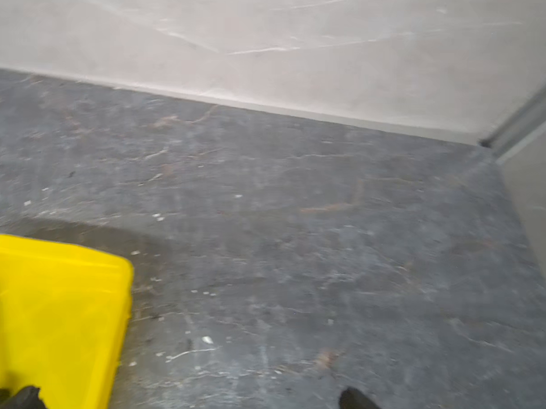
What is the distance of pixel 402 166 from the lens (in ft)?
1.622

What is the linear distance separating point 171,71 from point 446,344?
1.591 ft

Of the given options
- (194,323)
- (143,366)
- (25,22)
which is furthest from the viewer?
(25,22)

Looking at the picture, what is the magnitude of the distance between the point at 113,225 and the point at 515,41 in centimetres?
54.8

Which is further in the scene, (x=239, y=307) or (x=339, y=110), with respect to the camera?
(x=339, y=110)

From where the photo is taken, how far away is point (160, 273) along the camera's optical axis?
31.4cm

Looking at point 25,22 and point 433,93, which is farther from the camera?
point 433,93

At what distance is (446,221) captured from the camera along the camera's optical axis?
45.8 cm

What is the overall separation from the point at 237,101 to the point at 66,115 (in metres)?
0.265

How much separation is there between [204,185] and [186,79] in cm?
19.0

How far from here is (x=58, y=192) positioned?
1.067 ft

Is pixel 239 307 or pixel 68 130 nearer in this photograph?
pixel 239 307

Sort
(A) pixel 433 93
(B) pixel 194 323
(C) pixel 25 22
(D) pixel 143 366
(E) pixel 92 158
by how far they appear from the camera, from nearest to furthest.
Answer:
(D) pixel 143 366, (B) pixel 194 323, (E) pixel 92 158, (C) pixel 25 22, (A) pixel 433 93

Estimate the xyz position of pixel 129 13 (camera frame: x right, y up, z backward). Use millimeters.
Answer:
(-199, 249, -399)

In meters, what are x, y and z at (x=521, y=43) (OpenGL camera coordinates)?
(0.299, 0.187, -0.485)

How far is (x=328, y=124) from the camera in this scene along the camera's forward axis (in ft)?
1.663

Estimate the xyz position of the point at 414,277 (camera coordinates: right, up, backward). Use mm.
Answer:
(157, -82, -400)

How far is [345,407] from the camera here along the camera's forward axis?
0.097 metres

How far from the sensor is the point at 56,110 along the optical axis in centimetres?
38.7

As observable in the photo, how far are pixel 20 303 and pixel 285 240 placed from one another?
0.300 meters

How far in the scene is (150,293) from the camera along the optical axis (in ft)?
0.982

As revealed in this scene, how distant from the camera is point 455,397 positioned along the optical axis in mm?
339
